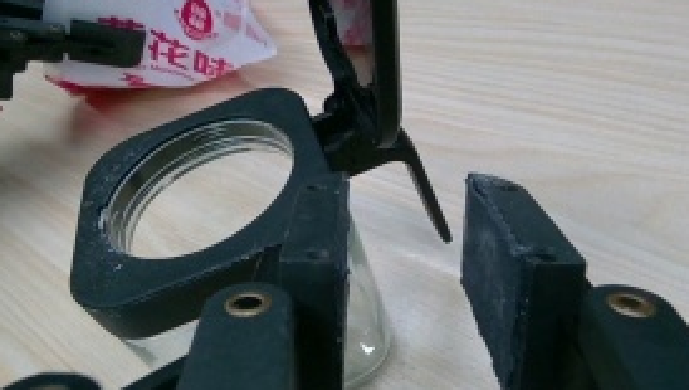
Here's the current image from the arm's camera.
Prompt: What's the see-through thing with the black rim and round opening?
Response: It's a glass jar.

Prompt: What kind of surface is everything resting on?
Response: It's a pale surface with a wood grain.

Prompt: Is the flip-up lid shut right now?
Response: No, it's open.

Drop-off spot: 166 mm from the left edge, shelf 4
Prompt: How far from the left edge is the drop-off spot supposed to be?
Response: The drop-off spot is 166 mm from the left edge.

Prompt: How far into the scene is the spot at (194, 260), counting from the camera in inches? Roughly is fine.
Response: about 5 inches

